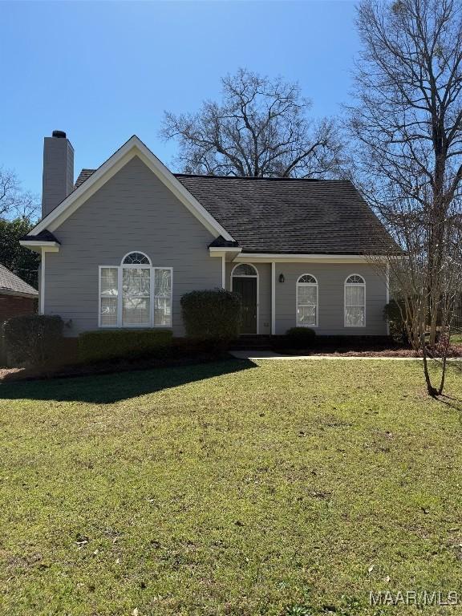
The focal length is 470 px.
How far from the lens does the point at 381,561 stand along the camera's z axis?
3.41 metres

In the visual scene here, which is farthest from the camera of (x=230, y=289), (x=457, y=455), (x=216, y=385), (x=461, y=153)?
(x=461, y=153)

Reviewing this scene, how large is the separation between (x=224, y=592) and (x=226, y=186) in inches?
701

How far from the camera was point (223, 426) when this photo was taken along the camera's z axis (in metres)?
6.56

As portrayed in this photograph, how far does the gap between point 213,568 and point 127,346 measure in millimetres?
9367

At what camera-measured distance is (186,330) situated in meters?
13.0

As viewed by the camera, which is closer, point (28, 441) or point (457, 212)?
point (28, 441)

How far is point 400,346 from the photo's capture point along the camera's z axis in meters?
15.5

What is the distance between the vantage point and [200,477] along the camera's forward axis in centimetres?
486

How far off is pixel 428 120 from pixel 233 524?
23.6 m

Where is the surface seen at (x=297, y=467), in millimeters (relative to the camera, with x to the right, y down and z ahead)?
(733, 1743, 5105)

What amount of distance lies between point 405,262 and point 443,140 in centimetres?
1409

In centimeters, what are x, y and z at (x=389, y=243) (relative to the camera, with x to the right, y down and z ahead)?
(459, -187, 1352)

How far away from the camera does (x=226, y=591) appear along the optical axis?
3070 mm

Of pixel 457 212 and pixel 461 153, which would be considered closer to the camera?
pixel 457 212

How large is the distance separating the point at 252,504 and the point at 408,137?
22555 mm

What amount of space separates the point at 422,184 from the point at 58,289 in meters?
9.83

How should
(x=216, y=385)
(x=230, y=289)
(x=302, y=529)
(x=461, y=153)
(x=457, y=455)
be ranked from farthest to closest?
(x=461, y=153) > (x=230, y=289) > (x=216, y=385) > (x=457, y=455) > (x=302, y=529)

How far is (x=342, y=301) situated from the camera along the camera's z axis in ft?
53.9

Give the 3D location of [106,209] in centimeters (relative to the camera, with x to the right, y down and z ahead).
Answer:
(-358, -282, 1338)

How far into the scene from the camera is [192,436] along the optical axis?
617cm

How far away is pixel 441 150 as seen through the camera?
21703mm

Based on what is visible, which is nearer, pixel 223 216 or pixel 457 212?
pixel 457 212
